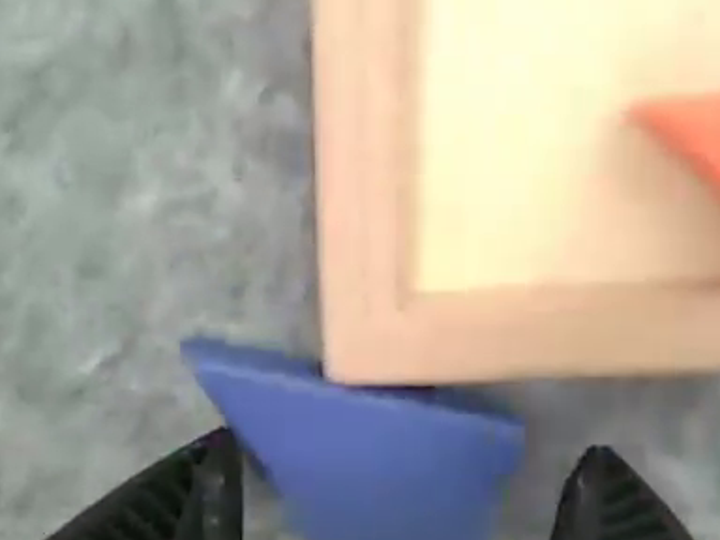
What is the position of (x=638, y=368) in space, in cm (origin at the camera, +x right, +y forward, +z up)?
(3.7, 11.9, -1.3)

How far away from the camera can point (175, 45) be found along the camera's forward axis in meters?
0.10

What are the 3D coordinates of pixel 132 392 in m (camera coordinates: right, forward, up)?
(-0.033, 0.122, -0.018)

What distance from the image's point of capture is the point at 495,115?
0.358 feet

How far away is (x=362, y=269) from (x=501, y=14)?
0.112ft

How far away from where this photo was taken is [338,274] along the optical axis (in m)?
0.11

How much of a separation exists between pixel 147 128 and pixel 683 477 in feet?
0.33

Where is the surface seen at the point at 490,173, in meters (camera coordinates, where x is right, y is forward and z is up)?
(0.016, 0.112, 0.012)

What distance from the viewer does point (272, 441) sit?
121 mm

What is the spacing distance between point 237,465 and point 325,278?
0.03 meters

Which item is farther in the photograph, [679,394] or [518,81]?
[679,394]

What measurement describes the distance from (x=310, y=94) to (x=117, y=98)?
0.02 metres

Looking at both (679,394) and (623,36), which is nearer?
(623,36)

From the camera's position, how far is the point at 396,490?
124 mm

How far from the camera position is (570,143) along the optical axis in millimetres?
112

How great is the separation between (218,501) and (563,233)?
0.190 ft

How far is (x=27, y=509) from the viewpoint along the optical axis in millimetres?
127

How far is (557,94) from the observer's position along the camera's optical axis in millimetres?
109

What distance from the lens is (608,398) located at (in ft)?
0.44

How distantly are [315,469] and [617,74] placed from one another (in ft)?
0.22

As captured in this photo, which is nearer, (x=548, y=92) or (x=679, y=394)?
(x=548, y=92)
